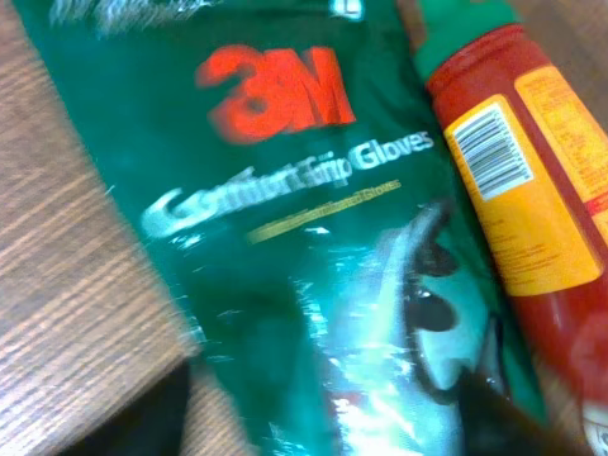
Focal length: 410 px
If you reflected this image in a mirror held along its bottom edge, would the reflection show the green packet at x=247, y=101 to the left or right of the green cap at x=452, y=20?
Options: left | right
left
After the green cap at x=452, y=20 and the green packet at x=247, y=101 trade places, the green packet at x=247, y=101 ends up on which side of where it started in the image, left or right?
Options: left | right
right
